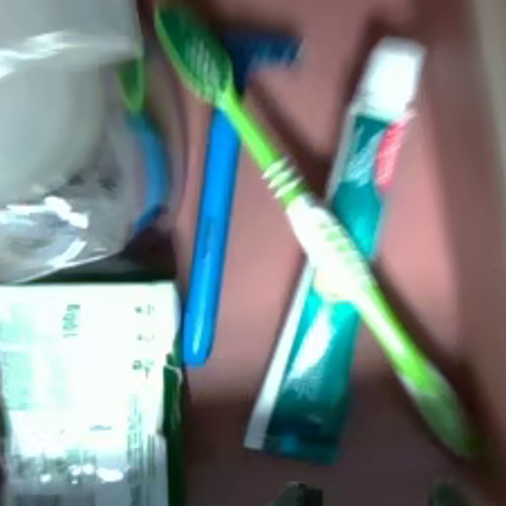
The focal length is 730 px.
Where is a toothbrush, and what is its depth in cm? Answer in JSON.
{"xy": [186, 39], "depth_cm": 21.8}
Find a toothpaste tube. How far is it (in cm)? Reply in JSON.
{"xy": [301, 406], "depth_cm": 25.4}
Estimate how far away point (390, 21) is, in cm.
24.8
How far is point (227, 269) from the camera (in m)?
0.254
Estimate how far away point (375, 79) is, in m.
0.236
